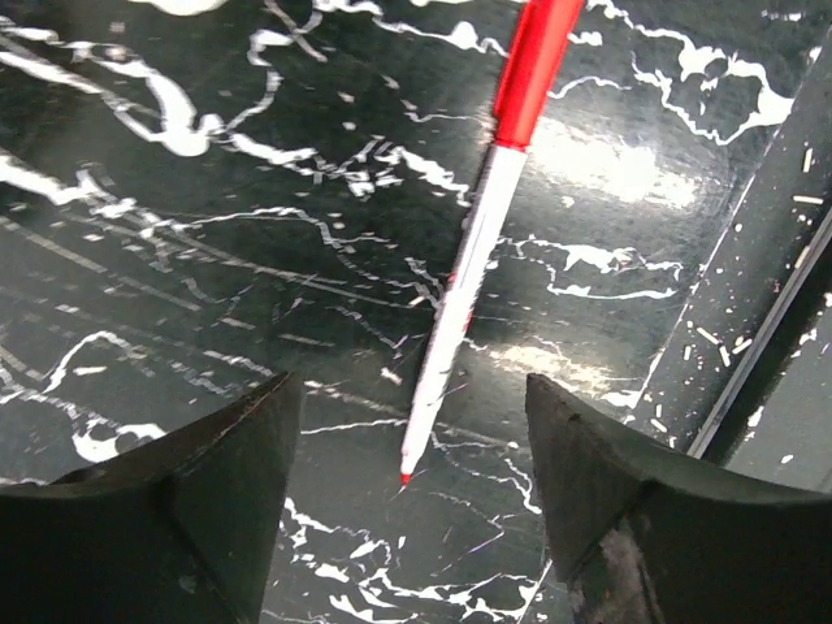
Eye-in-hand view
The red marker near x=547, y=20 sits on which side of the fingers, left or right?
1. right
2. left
1.
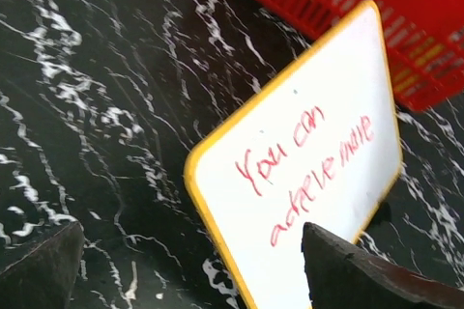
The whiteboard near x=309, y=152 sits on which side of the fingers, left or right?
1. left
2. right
2.
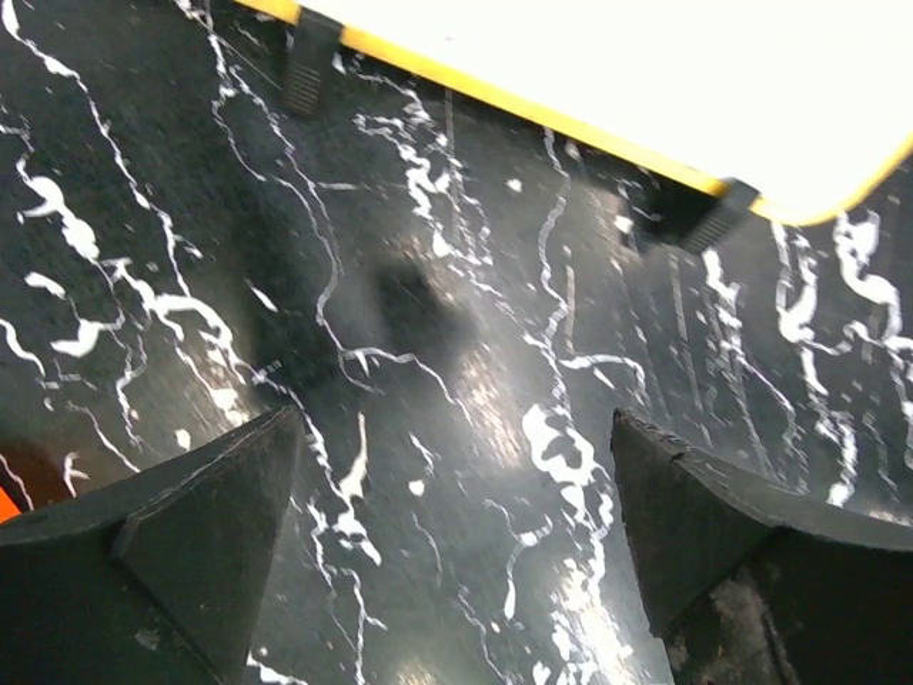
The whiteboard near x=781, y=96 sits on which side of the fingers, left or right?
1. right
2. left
1.
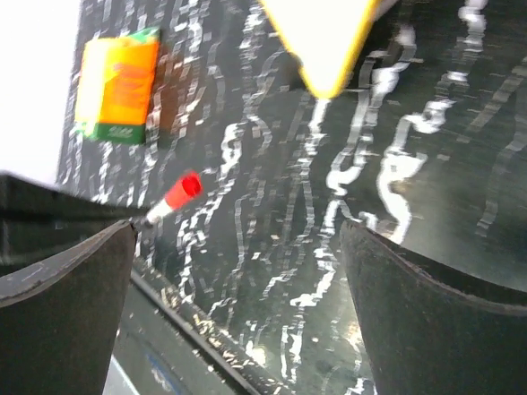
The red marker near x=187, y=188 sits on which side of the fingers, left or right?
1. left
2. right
1.
